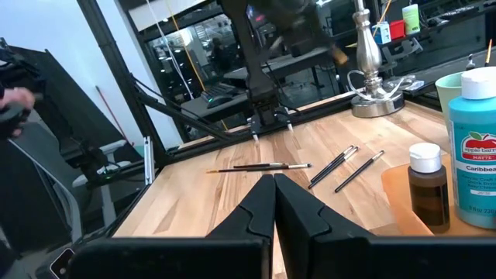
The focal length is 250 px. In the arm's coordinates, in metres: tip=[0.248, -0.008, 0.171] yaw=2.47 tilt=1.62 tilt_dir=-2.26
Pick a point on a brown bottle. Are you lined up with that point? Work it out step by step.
Brown bottle: at (428, 190)
Going straight down, the gripper lands: below the picture
Offset right in the picture ≈ 0.134 m
Offset up in the picture ≈ 0.127 m
Picture right, in the arm's axes = (cos(yaw), sin(yaw)) = (cos(2.47), sin(2.47)) = (-0.783, 0.622)
Picture up, in the arm's axes = (-sin(yaw), cos(yaw)) = (-0.622, -0.783)
Move = offset right × picture right + offset up × picture up = 0.134 × (-0.783, 0.622) + 0.127 × (-0.622, -0.783) = (-0.184, -0.016) m
Target = tip + move = (0.248, -0.008) + (-0.184, -0.016) = (0.064, -0.024) m
Length of the move = √((-0.184)² + (-0.016)²) = 0.185 m
Lined up (within 0.02 m)? 0.185 ≥ 0.02, so no
